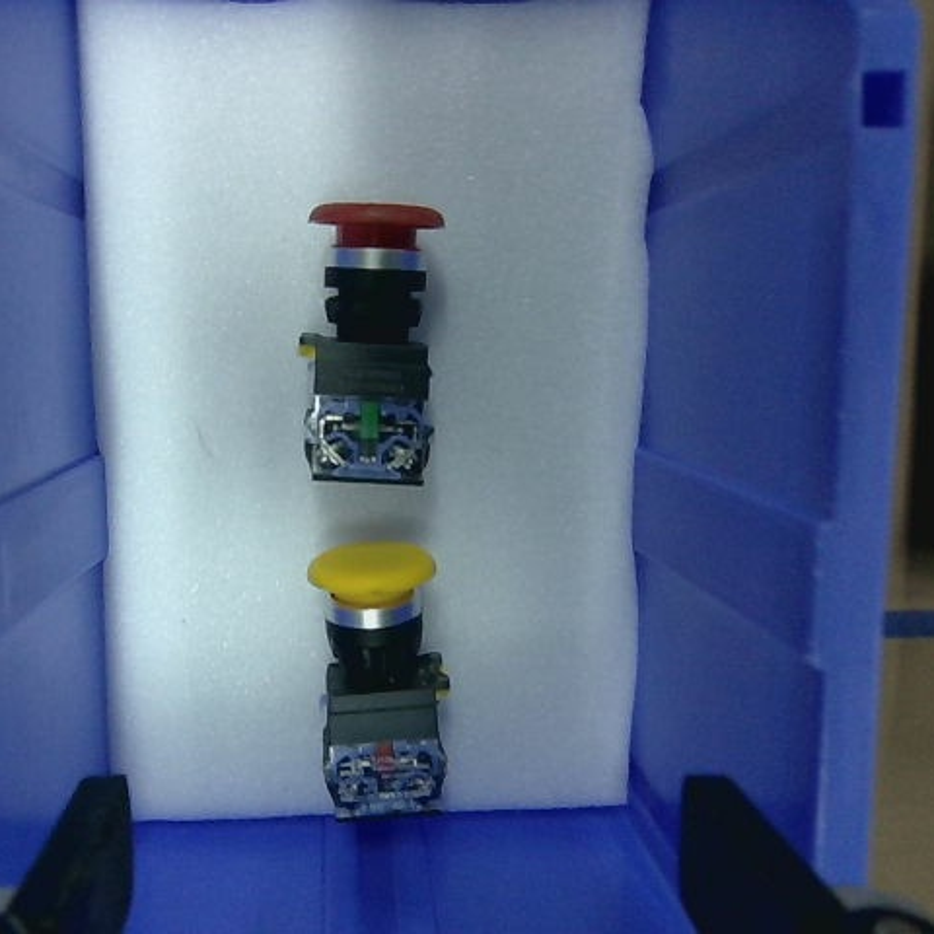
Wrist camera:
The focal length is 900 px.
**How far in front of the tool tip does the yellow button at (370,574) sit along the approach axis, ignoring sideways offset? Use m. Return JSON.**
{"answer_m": 0.103}

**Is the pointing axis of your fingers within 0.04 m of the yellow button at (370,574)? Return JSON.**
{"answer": true}

